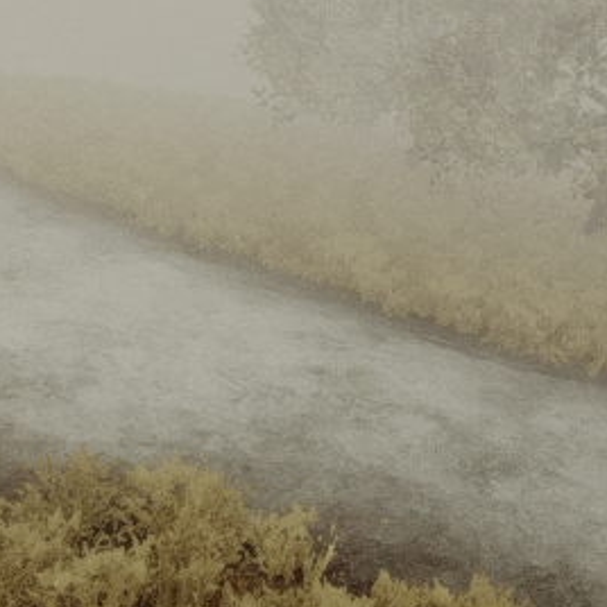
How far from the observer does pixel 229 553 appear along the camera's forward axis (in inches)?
177

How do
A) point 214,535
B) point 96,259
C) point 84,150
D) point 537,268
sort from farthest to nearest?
point 84,150 > point 537,268 > point 96,259 > point 214,535

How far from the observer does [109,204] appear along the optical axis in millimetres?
14320

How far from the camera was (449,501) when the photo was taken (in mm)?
6459

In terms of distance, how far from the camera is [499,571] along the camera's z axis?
554 centimetres

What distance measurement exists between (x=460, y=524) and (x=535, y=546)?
0.66 metres

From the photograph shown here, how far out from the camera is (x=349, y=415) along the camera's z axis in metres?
7.84

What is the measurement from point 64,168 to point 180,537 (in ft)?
38.7

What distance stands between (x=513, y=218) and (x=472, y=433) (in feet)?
40.0

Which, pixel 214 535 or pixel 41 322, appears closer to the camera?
pixel 214 535

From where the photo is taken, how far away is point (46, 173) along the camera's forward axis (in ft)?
50.6

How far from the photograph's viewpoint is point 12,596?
384 cm

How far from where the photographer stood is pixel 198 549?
450cm

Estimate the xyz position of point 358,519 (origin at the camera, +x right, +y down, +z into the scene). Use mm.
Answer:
(465, 1838, 5877)

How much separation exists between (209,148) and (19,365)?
13.0m

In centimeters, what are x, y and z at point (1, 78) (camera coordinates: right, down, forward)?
(-981, -709, 2499)

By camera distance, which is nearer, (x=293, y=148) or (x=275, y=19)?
(x=275, y=19)

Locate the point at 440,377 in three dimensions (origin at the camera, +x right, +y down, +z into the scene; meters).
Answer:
(1.79, 1.01, 9.35)

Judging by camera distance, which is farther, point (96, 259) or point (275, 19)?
point (275, 19)

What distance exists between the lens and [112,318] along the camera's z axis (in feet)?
30.6

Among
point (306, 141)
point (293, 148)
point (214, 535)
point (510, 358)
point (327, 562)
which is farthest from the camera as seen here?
point (306, 141)

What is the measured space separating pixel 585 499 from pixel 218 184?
10198 millimetres
